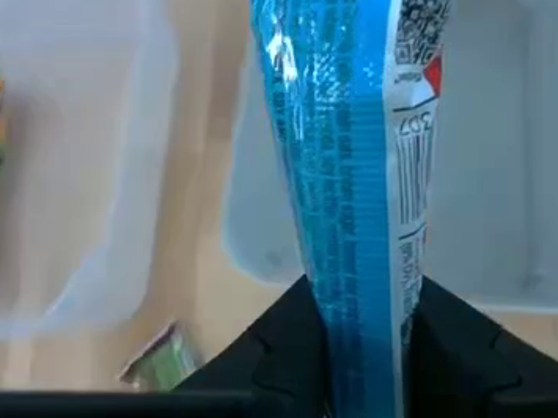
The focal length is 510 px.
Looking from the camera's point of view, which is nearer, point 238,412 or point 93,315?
point 238,412

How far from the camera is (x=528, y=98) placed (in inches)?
10.09

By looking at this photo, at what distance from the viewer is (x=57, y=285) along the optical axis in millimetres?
272

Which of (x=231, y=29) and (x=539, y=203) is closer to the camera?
(x=539, y=203)

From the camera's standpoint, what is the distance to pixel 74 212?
0.937 feet

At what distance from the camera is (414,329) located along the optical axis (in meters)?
0.081

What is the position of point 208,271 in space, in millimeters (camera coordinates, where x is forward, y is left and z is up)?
(262, 35, -32)

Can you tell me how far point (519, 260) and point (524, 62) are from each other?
0.110m

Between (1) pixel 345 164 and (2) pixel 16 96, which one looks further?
(2) pixel 16 96

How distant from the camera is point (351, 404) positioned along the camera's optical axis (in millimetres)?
78

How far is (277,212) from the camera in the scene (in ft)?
0.831

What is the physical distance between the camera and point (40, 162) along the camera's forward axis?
30.1 centimetres

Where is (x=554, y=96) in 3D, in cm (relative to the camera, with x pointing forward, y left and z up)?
(23.0, -12.9, 5.3)

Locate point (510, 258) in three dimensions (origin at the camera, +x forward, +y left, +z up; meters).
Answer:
(0.235, -0.110, -0.024)

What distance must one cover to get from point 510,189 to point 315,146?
212mm

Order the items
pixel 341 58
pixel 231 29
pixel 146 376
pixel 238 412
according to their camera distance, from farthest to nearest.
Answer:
pixel 231 29
pixel 146 376
pixel 341 58
pixel 238 412

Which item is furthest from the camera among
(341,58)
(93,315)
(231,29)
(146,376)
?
(231,29)

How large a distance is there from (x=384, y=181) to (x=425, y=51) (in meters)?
0.018

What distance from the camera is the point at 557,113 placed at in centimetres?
22.3

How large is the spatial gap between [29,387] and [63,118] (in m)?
0.150

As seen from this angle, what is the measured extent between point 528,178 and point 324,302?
20.9cm

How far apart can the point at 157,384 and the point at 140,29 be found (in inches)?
8.46

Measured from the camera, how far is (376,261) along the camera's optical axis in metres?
0.071
